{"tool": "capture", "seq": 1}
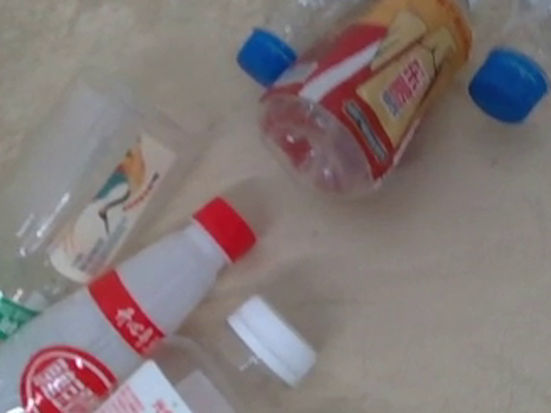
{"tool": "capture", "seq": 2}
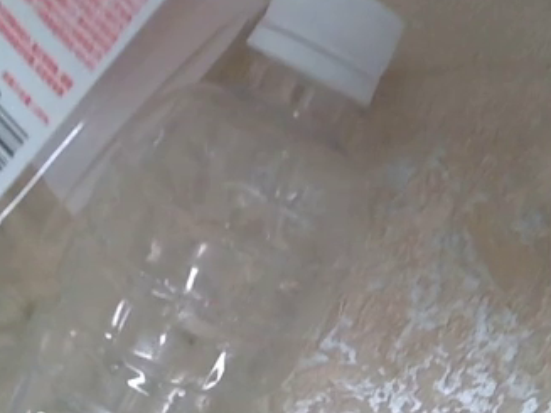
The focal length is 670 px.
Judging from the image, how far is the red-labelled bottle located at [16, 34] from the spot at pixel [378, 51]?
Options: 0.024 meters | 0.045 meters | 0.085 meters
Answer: 0.085 meters
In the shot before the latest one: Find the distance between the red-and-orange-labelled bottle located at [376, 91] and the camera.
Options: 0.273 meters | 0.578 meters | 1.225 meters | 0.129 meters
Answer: 0.273 meters
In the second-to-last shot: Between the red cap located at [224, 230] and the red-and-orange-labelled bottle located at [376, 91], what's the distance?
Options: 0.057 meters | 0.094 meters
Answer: 0.094 meters
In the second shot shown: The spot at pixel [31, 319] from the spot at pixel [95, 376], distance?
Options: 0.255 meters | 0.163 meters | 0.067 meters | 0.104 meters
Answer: 0.067 meters
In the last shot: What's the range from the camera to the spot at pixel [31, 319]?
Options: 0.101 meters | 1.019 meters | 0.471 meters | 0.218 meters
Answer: 0.218 meters
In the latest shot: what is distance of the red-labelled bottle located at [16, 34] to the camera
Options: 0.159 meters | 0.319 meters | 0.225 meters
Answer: 0.159 meters
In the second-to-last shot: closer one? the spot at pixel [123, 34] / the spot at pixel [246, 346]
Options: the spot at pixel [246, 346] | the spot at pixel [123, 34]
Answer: the spot at pixel [246, 346]
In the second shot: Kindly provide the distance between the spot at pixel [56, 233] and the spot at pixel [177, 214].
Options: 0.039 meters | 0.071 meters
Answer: 0.071 meters
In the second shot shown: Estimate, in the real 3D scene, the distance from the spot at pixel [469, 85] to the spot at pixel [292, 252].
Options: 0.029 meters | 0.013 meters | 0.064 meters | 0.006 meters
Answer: 0.064 meters
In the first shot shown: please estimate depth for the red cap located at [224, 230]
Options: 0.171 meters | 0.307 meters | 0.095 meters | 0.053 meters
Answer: 0.307 meters
